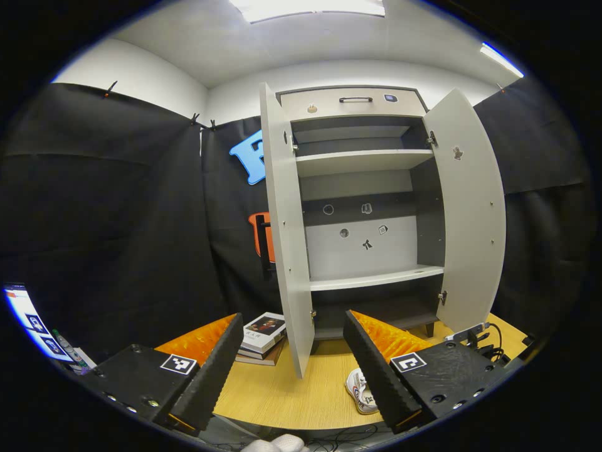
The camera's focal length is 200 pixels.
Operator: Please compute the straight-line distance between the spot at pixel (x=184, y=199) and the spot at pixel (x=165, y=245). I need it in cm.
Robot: About 28.0 centimetres.
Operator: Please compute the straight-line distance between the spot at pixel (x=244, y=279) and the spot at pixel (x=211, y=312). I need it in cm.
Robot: About 27.9 centimetres.
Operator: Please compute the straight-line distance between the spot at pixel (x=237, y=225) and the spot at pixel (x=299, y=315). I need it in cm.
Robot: About 73.9 centimetres.
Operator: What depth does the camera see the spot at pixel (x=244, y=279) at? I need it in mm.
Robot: About 1006 millimetres.
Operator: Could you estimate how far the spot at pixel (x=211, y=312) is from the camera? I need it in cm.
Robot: About 86.7 centimetres.
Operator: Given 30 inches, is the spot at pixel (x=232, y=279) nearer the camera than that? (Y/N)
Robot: N.
